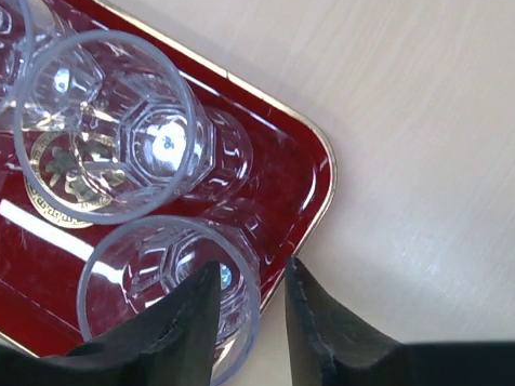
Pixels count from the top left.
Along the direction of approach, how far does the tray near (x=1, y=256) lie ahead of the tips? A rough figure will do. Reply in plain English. The forward distance from the fingertips along the tool axis to the tray near (x=1, y=256) is 0.05 m.
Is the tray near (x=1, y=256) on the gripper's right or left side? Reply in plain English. Measured against the claw, the tray near (x=1, y=256) lies left.
